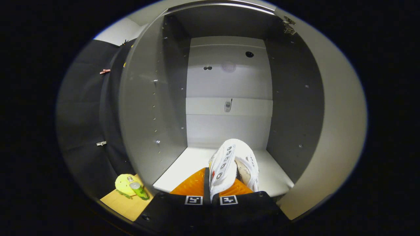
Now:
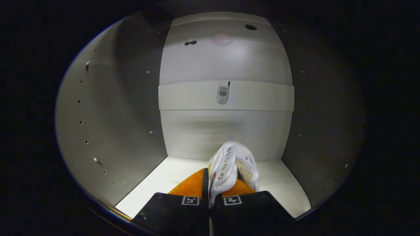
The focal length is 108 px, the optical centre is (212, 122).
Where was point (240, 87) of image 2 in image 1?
[239, 102]
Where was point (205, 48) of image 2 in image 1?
[217, 73]
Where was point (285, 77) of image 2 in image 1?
[268, 95]
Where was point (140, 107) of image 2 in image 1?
[177, 112]
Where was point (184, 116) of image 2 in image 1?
[203, 118]
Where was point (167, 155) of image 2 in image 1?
[187, 146]
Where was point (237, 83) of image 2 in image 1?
[237, 100]
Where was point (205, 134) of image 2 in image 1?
[216, 130]
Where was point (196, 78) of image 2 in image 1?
[211, 95]
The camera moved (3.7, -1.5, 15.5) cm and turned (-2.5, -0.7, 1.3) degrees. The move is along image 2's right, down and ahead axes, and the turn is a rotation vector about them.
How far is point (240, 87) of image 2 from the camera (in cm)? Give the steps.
In image 1: (239, 102)
Lens distortion: too large to triangulate
Estimated depth: about 22.2 cm
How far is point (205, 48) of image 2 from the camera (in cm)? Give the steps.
In image 1: (217, 73)
Lens distortion: too large to triangulate
Estimated depth: about 20.8 cm
